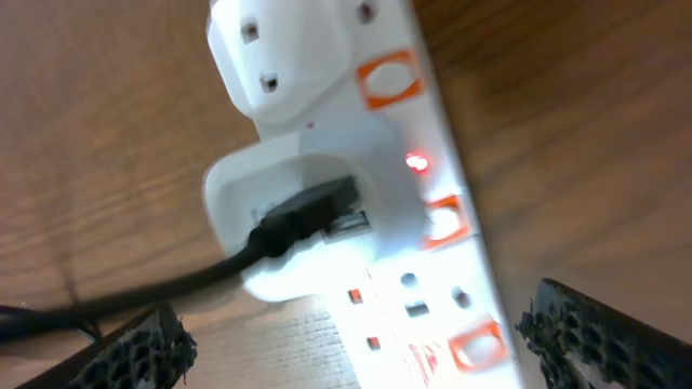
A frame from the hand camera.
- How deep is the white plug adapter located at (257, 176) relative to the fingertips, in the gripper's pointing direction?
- 2.4 cm
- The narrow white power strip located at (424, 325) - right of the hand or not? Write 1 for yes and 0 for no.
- 1
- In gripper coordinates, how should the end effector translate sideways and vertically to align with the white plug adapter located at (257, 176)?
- Left by 2.5 cm, up by 3.2 cm
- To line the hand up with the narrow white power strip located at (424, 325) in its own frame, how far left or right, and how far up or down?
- Right by 3.4 cm, down by 4.0 cm
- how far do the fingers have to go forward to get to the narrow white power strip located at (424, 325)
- 3.9 cm
